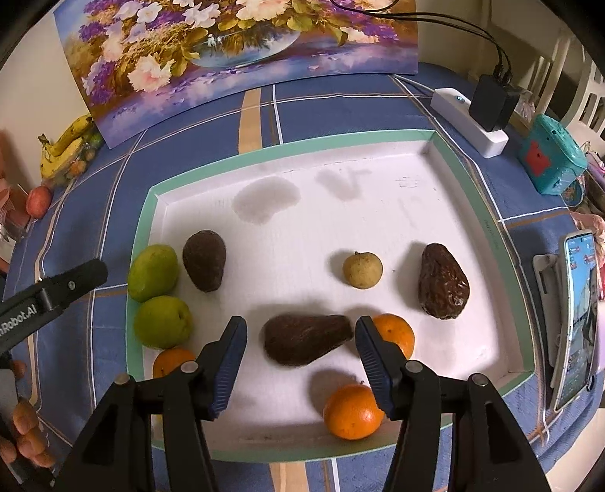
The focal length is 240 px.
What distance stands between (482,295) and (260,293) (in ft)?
0.574

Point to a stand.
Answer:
(544, 291)

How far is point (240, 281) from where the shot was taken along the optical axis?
175 millimetres

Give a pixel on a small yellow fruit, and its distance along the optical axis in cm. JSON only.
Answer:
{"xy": [362, 270], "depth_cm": 14.5}

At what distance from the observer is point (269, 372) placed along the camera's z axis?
0.144m

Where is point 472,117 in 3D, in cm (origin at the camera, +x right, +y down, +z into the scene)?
(20.9, -16.2, 20.7)

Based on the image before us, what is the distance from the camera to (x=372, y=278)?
145 millimetres

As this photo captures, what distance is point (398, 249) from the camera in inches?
6.77

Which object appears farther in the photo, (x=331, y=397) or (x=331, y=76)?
(x=331, y=76)

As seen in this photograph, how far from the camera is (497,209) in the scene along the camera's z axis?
0.177 meters

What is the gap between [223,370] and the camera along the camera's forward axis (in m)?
0.072

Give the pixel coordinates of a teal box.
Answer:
[552, 156]

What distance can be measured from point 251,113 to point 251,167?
0.120m

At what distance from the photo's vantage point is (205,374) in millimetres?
67

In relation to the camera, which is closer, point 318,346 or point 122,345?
point 318,346

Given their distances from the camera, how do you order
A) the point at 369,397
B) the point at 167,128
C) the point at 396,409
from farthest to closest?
1. the point at 167,128
2. the point at 369,397
3. the point at 396,409

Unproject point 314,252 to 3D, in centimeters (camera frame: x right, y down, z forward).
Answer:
(0.9, 0.4, 17.9)

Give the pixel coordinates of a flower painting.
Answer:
[238,44]

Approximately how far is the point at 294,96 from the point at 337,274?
0.258 m

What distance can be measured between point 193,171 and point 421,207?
0.207 m

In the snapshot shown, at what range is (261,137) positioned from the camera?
23.8 cm
